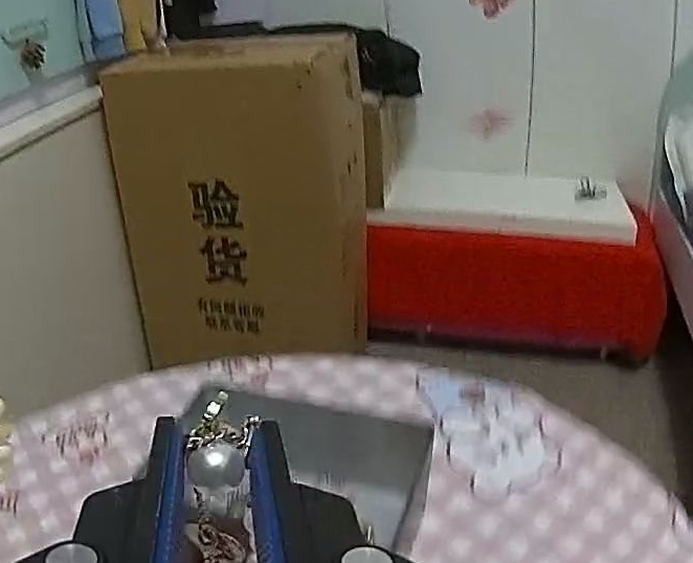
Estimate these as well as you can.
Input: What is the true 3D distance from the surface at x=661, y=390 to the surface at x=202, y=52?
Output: 136 centimeters
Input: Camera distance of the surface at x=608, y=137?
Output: 167 centimeters
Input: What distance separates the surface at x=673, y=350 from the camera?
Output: 166 centimeters
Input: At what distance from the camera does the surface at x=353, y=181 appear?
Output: 133 centimeters
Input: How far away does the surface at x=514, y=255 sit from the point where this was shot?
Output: 150 centimeters
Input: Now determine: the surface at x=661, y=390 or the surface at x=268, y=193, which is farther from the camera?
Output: The surface at x=661, y=390
